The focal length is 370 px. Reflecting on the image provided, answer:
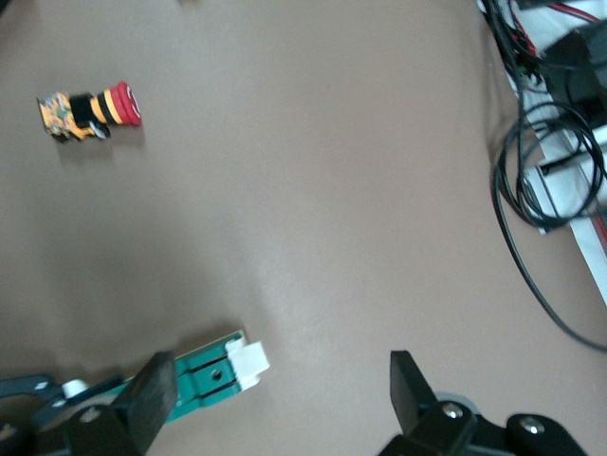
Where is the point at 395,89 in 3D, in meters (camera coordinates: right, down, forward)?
(0.102, -0.159, 0.416)

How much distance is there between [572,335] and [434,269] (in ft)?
0.61

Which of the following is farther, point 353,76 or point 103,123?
point 353,76

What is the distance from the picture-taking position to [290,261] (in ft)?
1.19

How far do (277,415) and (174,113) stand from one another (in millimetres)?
306

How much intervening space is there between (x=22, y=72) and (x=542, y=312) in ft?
1.93

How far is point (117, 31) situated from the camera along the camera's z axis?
36.2cm

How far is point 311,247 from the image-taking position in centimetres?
36.9

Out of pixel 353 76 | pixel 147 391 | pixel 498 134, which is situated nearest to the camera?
pixel 147 391

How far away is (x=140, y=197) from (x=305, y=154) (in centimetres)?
16.7

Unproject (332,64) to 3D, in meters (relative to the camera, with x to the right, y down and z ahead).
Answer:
(0.029, -0.183, 0.405)

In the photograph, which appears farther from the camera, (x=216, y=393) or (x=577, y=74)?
(x=577, y=74)

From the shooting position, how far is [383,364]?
0.37 metres

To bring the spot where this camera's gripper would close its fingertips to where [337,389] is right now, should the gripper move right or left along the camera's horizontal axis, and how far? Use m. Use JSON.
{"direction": "right", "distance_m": 0.041}

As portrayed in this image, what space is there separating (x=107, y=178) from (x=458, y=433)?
1.139 feet

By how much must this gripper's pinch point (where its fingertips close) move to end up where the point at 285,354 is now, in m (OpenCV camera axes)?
(-0.008, 0.059, 0.185)

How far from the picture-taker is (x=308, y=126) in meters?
0.39

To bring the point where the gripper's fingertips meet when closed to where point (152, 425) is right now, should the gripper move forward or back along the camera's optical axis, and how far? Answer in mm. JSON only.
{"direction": "back", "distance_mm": 38}

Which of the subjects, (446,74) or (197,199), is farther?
(446,74)

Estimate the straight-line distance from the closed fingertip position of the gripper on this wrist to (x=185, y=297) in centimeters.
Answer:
20.1

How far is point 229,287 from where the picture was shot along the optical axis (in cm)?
34.7

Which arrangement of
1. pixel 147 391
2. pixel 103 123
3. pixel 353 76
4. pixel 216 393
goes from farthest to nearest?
1. pixel 353 76
2. pixel 103 123
3. pixel 216 393
4. pixel 147 391

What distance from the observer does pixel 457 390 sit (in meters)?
0.38

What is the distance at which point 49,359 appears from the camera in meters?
0.31

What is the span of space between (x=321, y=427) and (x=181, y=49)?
39.8 cm

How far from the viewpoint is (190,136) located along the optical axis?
361 mm

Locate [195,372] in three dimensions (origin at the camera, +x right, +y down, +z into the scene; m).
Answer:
(-0.087, 0.113, 0.289)
